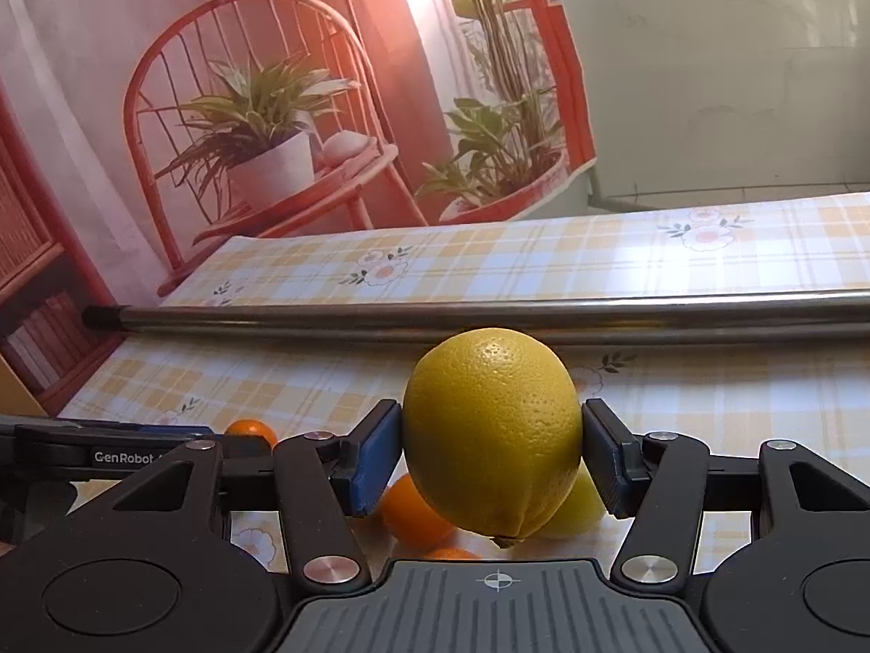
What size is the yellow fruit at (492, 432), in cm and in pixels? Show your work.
Actual size ≈ 5.3 cm
Opposite edges: (492, 328), (492, 537)
Size in pixels = 537 − 328 = 209 px
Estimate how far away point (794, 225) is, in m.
0.357
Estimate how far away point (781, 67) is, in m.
1.091
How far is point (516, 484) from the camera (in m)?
0.117
